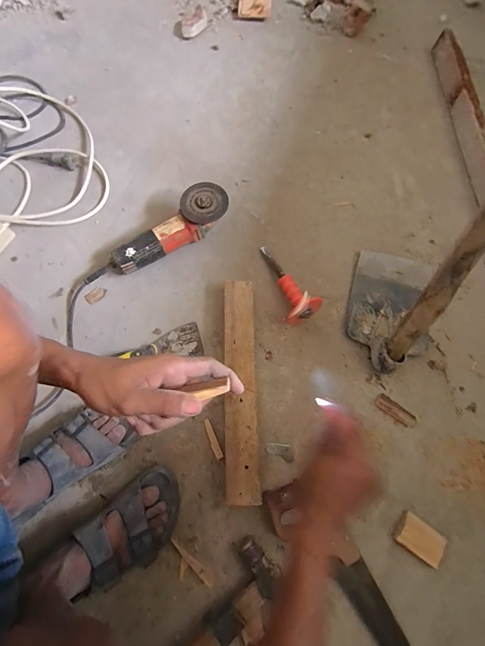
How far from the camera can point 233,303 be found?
0.570 meters

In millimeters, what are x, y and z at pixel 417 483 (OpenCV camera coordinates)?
(315, 289, 508)

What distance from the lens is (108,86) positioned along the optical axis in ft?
2.590

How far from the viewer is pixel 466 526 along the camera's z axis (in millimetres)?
491

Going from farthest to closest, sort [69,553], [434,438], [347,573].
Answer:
[434,438] > [347,573] > [69,553]

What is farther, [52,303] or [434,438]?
[52,303]

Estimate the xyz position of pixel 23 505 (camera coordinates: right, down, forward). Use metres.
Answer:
(-0.322, 0.269, 0.415)

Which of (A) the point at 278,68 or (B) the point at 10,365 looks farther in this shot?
(A) the point at 278,68

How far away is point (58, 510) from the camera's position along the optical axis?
48.9 centimetres

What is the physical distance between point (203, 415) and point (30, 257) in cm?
52.3

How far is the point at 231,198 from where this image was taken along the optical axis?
0.686 metres

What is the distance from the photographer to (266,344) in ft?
1.917

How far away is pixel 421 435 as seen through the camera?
1.754ft

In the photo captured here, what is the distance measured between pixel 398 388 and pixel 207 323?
1.336ft

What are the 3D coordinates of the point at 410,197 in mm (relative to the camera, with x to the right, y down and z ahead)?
(422, -314, 707)

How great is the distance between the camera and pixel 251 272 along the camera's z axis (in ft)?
2.073

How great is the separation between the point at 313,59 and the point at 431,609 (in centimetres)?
130.5

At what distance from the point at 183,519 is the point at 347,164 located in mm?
869

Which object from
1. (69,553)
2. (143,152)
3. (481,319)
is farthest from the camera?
(143,152)

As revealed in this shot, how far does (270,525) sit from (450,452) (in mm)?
359

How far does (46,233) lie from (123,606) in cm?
73.4

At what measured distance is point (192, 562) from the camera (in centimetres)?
45.7

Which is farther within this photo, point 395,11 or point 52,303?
point 395,11
